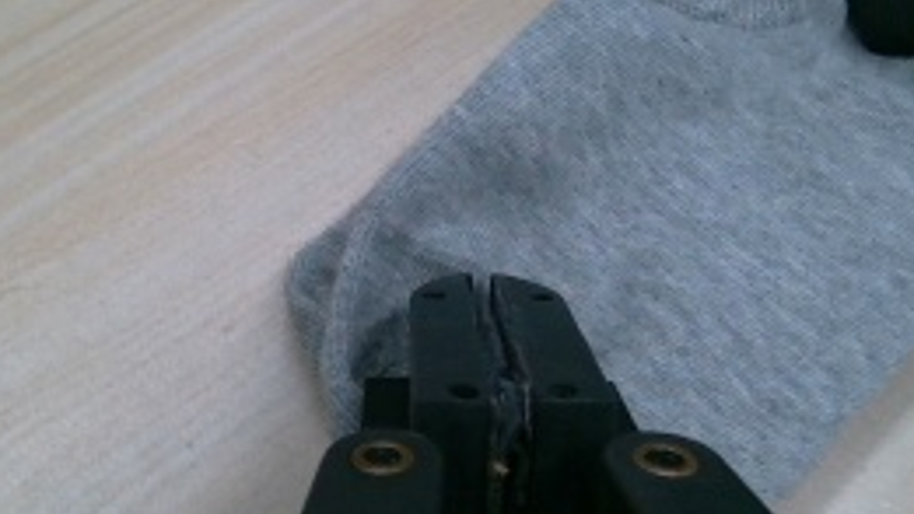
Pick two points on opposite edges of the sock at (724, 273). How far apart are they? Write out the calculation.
Physical size: about 8.2 cm
Edge pixels: (504, 54), (858, 407)
Apparent size = sqrt((858 - 504)^2 + (407 - 54)^2) = 500 px
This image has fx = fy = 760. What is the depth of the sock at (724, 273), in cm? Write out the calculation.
Depth = focal length * physical size / apparent size = 760 * 8.2 / 500 = 12.5 cm
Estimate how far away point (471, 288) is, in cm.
9.7
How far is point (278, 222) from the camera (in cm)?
12.9
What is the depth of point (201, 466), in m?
0.107
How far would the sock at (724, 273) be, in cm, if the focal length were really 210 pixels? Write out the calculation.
Depth = focal length * physical size / apparent size = 210 * 8.2 / 500 = 3.4 cm
